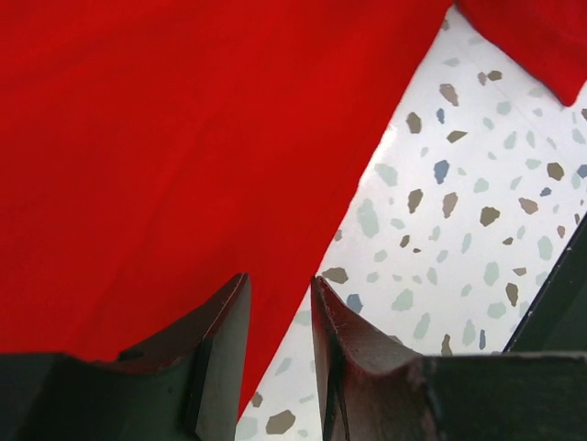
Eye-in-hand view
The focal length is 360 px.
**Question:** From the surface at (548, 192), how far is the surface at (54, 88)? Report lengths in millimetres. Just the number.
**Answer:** 369

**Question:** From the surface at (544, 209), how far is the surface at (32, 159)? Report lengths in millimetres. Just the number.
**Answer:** 372

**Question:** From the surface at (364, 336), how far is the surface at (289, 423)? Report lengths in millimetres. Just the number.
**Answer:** 200

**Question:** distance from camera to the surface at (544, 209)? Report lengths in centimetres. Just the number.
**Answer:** 29.9

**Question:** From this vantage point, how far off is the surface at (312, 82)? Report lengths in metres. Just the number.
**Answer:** 0.242

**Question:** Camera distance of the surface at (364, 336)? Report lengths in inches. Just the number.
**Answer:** 3.3

